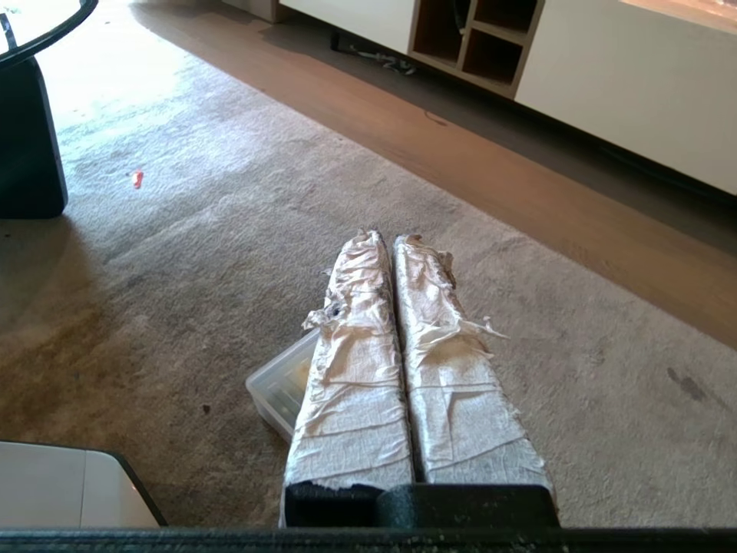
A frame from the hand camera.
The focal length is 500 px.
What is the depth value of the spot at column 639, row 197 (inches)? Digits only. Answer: 50.6
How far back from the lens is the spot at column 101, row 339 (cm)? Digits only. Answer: 81.2
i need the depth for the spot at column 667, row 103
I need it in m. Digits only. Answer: 1.135
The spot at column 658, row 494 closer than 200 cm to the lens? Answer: yes
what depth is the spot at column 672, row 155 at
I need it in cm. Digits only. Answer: 119.2
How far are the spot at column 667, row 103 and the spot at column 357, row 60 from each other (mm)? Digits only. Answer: 970
